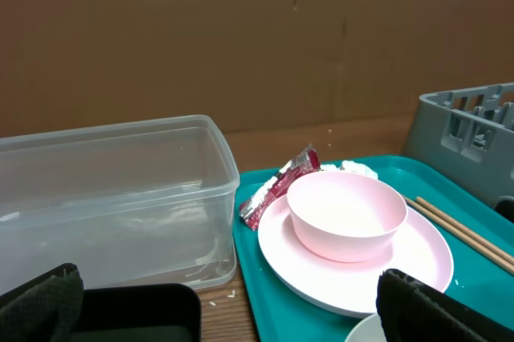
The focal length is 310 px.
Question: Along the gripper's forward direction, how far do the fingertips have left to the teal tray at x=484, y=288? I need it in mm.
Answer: 136 mm

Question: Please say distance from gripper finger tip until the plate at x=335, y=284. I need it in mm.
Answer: 225 mm

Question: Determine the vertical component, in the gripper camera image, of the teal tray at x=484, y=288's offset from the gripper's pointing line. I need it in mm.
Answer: down by 148 mm

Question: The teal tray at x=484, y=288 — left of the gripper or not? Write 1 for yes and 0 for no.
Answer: 0

